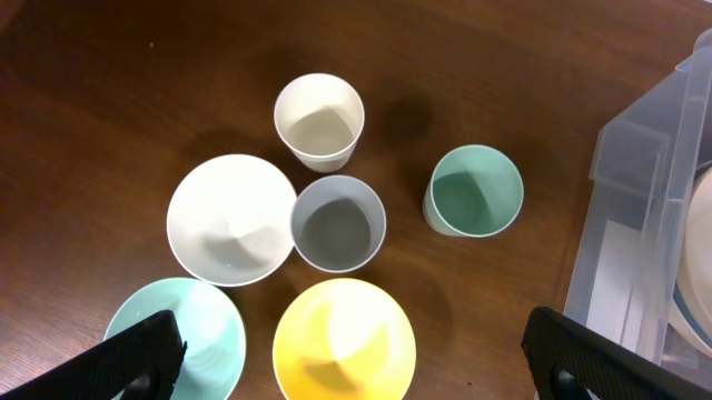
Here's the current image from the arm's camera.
Does the left side of the frame lie nearer to the white plate near (234, 199) than the right side does? Return JSON. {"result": "yes"}
If you faced the camera, which of your ears, left or right, would be farther from the white plate near (234, 199)? Return JSON. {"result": "left"}
After exchanging the two side halves of this picture, would the left half contain the green cup near (473, 201)? Return JSON. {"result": "yes"}
As a diptych made by cutting this image in two, which panel shows the green cup near (473, 201), right or left? Return JSON. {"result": "right"}
